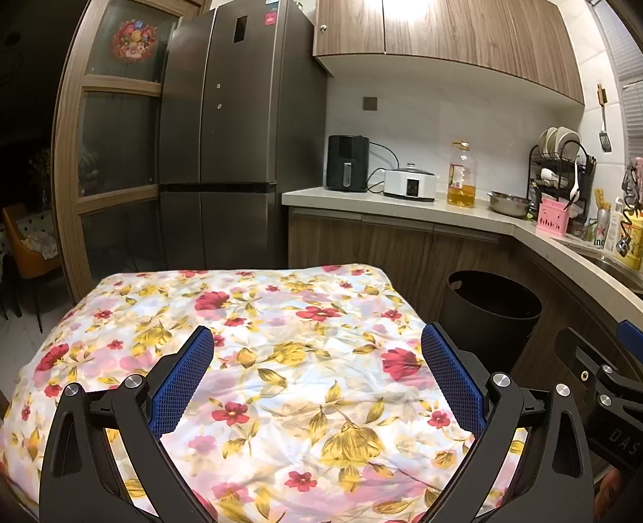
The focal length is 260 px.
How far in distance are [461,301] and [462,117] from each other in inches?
52.02

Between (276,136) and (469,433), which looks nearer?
(469,433)

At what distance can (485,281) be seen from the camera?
52.5cm

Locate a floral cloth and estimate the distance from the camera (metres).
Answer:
[279,347], 0.368 metres

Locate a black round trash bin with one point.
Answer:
(491, 308)

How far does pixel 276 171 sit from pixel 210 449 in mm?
970

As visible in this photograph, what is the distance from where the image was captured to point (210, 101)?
0.886 m

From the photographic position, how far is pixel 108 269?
0.974 m

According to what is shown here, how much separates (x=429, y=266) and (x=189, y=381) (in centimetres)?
101.8

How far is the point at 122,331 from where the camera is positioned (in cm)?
33.1

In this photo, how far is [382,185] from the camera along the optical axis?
136.8 cm

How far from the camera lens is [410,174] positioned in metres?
1.093

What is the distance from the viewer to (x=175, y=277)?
565 mm

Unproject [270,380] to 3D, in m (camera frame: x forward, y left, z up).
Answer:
(0.308, 0.067, -0.156)

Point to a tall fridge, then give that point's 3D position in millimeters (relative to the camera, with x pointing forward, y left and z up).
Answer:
[232, 135], at (911, 359, 509)

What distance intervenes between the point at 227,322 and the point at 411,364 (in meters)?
0.308

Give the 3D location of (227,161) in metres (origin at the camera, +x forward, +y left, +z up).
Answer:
(0.958, 0.390, 0.411)

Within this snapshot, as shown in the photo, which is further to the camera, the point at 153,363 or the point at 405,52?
the point at 405,52

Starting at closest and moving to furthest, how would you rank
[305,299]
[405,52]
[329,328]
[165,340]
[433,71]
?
1. [165,340]
2. [329,328]
3. [305,299]
4. [405,52]
5. [433,71]

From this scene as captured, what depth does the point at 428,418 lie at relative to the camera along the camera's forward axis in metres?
0.259
